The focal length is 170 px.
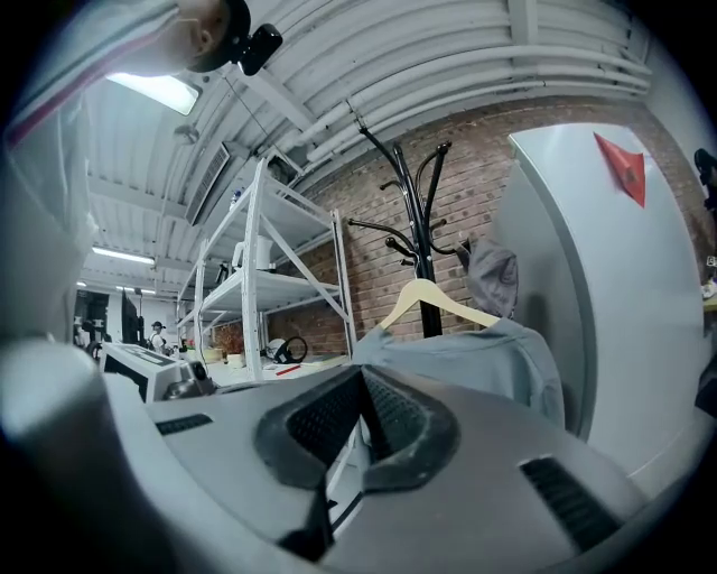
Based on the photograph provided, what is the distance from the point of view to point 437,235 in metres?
0.881

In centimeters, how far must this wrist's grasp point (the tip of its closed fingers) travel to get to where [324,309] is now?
113.9

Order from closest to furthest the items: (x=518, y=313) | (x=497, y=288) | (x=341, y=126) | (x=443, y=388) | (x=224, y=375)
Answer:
1. (x=443, y=388)
2. (x=497, y=288)
3. (x=518, y=313)
4. (x=224, y=375)
5. (x=341, y=126)

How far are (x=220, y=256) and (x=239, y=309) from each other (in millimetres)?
475

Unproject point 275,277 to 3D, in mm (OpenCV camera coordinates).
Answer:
(-357, -27, 661)

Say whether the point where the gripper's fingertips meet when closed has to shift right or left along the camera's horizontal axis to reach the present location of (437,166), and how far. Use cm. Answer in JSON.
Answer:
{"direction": "right", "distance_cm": 15.7}

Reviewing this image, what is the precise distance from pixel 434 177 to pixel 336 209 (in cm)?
96.8

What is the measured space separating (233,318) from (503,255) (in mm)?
2276

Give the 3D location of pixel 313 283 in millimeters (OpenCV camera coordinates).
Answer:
(-234, -5, 812)

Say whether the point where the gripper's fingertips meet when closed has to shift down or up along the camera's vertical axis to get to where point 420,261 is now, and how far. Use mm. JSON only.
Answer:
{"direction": "up", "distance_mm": 110}

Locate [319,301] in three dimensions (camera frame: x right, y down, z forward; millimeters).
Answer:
(-305, 126, 1235)

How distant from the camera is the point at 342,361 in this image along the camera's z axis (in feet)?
2.838

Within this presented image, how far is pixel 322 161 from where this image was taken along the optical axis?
47.10 inches

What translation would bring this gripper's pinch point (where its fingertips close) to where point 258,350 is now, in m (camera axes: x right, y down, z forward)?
(-0.324, 0.161, 0.371)

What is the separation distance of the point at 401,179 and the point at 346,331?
80.9cm

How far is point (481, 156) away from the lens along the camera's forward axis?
77.4 cm

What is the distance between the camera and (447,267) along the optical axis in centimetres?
83.8

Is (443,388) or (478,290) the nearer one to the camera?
(443,388)

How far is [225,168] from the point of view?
1106 mm

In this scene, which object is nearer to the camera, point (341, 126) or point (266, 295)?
point (266, 295)

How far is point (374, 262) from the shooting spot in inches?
41.54

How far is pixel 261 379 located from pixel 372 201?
46.39 inches

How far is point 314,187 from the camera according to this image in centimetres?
145.6

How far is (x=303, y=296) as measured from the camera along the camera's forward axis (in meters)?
1.119

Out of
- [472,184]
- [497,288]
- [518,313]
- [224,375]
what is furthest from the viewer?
[472,184]

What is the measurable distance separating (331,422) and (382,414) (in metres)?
0.029

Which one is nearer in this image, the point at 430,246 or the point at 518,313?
the point at 430,246
